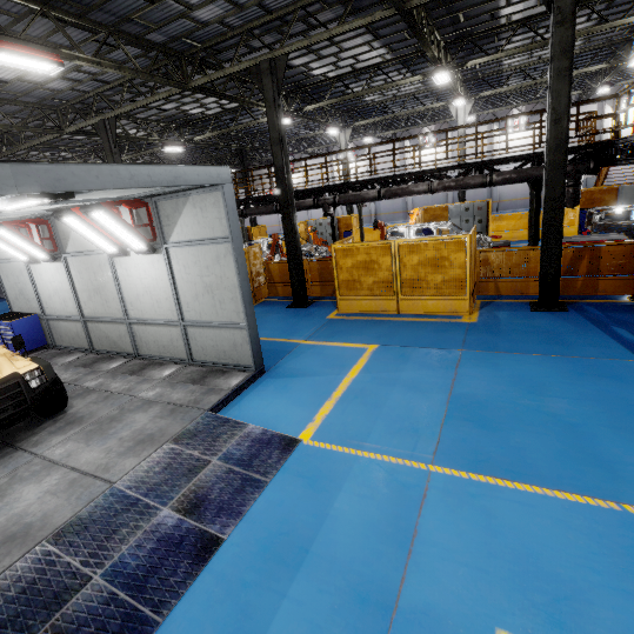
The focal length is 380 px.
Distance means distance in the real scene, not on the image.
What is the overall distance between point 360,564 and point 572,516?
2.39 m

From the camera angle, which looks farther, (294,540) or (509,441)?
(509,441)

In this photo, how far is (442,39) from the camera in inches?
612

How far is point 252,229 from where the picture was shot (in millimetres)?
28187

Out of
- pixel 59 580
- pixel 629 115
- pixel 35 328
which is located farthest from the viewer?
pixel 629 115

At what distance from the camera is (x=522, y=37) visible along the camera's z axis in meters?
16.8

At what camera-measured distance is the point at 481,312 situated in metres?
10.9

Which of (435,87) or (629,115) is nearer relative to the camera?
(435,87)

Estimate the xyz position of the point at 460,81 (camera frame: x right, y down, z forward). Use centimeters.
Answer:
(801, -1322, 2144)

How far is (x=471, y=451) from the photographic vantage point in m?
5.49

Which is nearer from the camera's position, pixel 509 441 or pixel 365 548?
pixel 365 548

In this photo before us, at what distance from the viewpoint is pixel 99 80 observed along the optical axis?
550 inches

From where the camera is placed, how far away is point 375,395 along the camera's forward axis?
721 centimetres

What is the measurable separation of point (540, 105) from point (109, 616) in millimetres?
42283

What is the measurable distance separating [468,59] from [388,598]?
2264 cm

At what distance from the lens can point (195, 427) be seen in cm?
648

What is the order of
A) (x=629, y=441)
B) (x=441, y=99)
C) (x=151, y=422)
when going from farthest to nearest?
(x=441, y=99)
(x=151, y=422)
(x=629, y=441)

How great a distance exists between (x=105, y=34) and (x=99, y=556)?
13.0 meters

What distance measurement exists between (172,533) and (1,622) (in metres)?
1.68

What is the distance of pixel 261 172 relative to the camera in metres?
46.5

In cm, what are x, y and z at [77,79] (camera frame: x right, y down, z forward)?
(-908, -898, 1360)

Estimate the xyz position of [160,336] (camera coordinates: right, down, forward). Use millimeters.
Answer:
(-4038, 511, 9474)

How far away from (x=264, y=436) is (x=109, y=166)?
469cm
